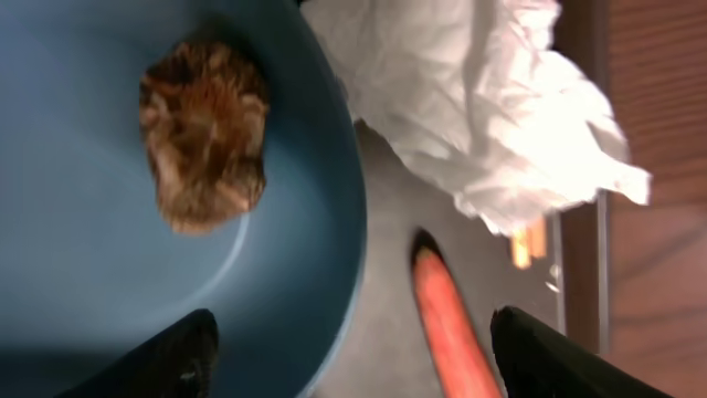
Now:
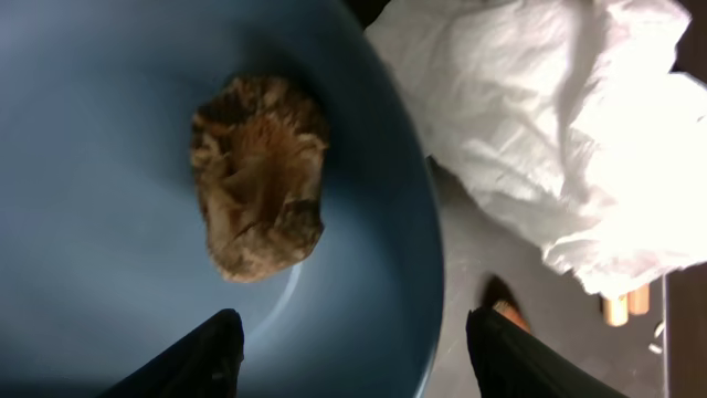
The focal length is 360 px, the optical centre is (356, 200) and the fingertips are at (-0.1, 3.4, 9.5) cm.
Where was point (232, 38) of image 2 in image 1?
[181, 8]
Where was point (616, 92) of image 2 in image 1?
[507, 64]
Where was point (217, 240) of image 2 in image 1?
[167, 192]
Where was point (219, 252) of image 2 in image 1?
[169, 203]
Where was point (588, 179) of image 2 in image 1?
[489, 137]
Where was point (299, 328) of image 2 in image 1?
[249, 280]
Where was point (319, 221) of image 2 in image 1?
[263, 176]
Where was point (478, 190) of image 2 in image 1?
[402, 150]
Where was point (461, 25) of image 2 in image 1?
[384, 6]
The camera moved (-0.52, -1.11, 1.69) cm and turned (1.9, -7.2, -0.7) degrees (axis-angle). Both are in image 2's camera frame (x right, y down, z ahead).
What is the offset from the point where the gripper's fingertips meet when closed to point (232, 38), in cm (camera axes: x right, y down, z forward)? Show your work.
In image 1: (181, 8)
Lens distortion: small
Without the rotation = (181, 8) rotated by (-1.9, 7.2, 0.7) degrees = (238, 30)
Shift in y = 30 - 38 = -8 px, too small to triangulate
Depth ≈ 10.3 cm
Right of the camera = (x - centre x) · depth / focal length = (232 - 356) · 10.3 / 360 = -3.5 cm
Down from the camera = (y - centre y) · depth / focal length = (38 - 200) · 10.3 / 360 = -4.6 cm
From the fingertips = (right, down, depth) - fingertips = (-3.5, -4.6, 10.3) - (-0.1, 3.4, 9.5) = (-3.4, -8.0, 0.8) cm
Would closing now pinch that exact spot? no
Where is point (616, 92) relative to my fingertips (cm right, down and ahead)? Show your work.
In image 1: (507, 64)
Lens distortion: small
Without the rotation = (507, 64) rotated by (-1.9, 7.2, 0.7) degrees = (563, 72)
Shift in x = 563 - 616 = -53 px
Pixels from centre = 563 - 356 = 207 px
Depth = (focal length · move right - pixels from centre · move ahead) / shift = (360 · (-0.52) - 207 · 1.69) / (-53) = (-187.2 - 349.83) / (-53) = -537.03 / (-53) = 10.1 cm
Right of the camera = (x - centre x) · depth / focal length = (616 - 356) · 10.1 / 360 = 7.3 cm
Down from the camera = (y - centre y) · depth / focal length = (92 - 200) · 10.1 / 360 = -3.0 cm
From the fingertips = (right, down, depth) - fingertips = (7.3, -3.0, 10.1) - (-0.1, 3.4, 9.5) = (7.4, -6.4, 0.6) cm
Would closing now pinch that exact spot? no
